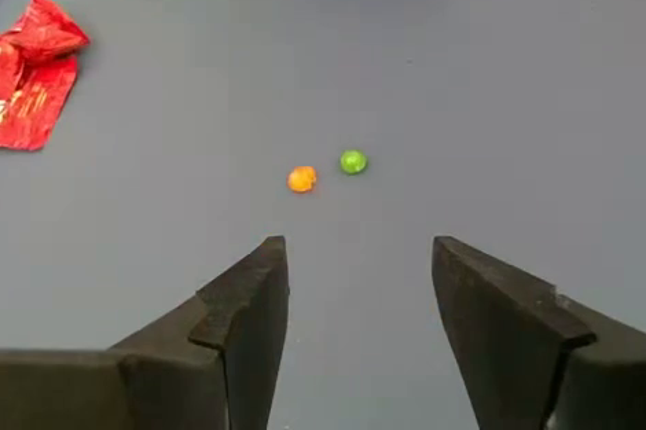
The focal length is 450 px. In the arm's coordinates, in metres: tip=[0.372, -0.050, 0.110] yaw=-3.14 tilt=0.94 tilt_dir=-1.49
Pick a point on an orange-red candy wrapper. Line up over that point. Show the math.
Orange-red candy wrapper: at (11, 122)
Spot straight below the gripper: (371, 367)
Error right in the picture ≈ -0.244 m
Error up in the picture ≈ 0.168 m
Picture right, in the arm's axes = (cos(yaw), sin(yaw)) = (cos(-3.14), sin(-3.14)) = (-1.000, -0.002)
Picture up, in the arm's axes = (-sin(yaw), cos(yaw)) = (0.002, -1.000)
Move = error right × picture right + error up × picture up = -0.244 × (-1.000, -0.002) + 0.168 × (0.002, -1.000) = (0.244, -0.168) m
Goal = tip + move = (0.372, -0.050) + (0.244, -0.168) = (0.616, -0.218) m
Distance to move = √(0.244² + (-0.168)²) = 0.296 m
Lined up before the move (within 0.02 m)? 0.296 ≥ 0.02, so no
